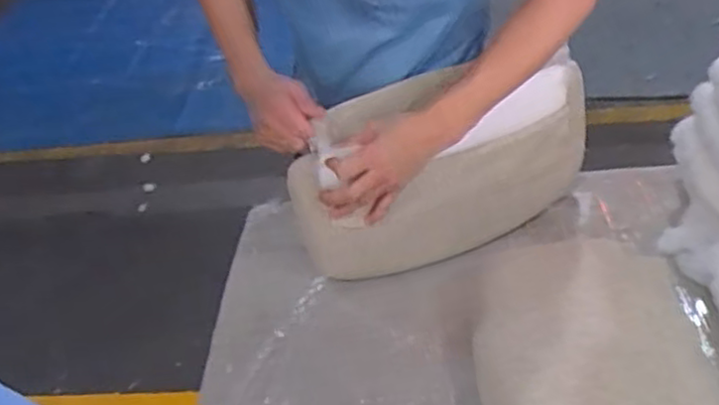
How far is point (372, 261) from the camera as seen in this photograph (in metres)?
0.99

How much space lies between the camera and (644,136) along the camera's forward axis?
2595mm

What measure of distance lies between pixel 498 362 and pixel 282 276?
14.73 inches

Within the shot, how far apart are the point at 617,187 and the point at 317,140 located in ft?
1.66

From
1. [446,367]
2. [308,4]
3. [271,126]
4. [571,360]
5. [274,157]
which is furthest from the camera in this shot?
[274,157]

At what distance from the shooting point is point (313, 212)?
947 millimetres

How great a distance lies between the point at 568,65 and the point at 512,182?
0.18 m

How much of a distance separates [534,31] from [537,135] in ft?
0.57

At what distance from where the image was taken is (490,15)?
36.49 inches

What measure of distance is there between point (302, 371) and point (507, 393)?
0.894 ft

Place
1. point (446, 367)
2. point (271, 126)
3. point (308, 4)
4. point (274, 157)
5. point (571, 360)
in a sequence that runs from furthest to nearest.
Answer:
point (274, 157)
point (308, 4)
point (271, 126)
point (446, 367)
point (571, 360)

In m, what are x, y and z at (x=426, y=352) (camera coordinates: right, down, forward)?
(0.085, 0.189, 0.873)

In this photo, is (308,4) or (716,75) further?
(308,4)

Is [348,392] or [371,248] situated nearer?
[348,392]

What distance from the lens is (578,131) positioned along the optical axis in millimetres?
1052

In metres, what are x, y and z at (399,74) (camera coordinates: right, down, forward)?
(0.056, -0.180, 0.983)

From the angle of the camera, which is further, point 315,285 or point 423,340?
point 315,285

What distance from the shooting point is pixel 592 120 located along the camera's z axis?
109.48 inches

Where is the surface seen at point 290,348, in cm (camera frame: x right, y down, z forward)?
(-9.2, 19.3, 91.8)

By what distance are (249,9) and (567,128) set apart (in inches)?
20.78

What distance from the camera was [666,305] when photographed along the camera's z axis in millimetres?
805

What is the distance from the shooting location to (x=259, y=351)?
3.004ft

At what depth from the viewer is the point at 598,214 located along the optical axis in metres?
1.05
